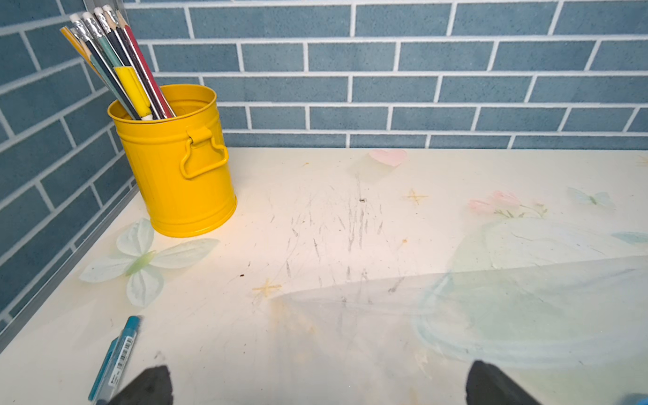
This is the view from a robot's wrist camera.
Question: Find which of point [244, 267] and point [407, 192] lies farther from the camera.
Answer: Point [407, 192]

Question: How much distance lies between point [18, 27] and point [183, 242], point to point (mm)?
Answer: 258 millimeters

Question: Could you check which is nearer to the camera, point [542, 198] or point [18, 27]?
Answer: Point [18, 27]

